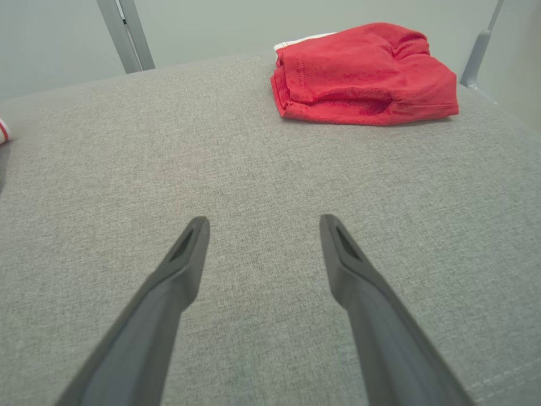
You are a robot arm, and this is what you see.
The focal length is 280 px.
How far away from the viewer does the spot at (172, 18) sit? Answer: 633 millimeters.
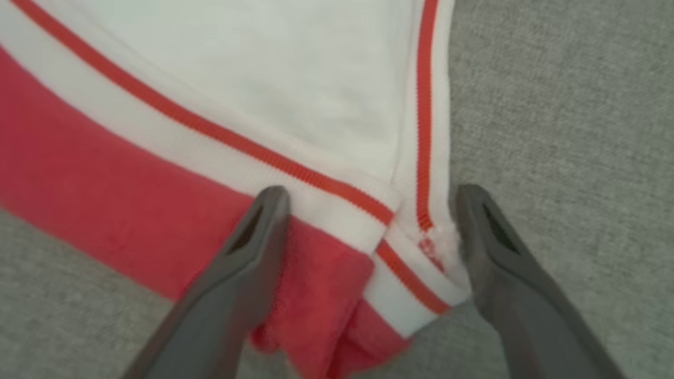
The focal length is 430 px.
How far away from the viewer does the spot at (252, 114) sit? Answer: 106 millimeters.
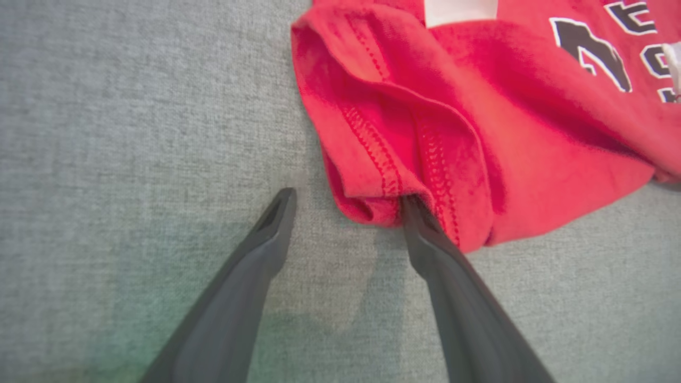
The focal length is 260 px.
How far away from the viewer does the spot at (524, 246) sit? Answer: 119 millimeters.
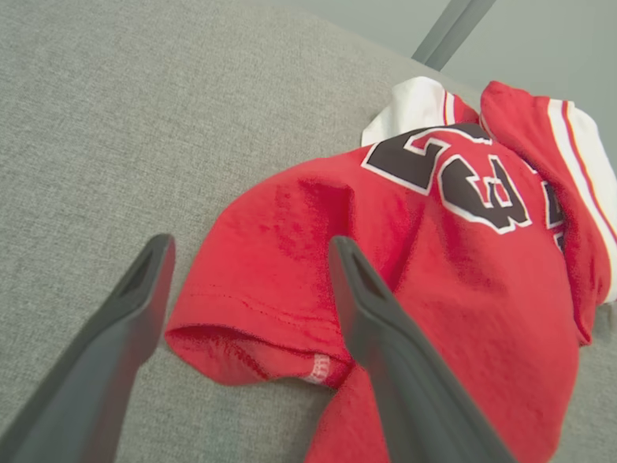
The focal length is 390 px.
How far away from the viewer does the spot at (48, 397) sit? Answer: 55 millimeters.
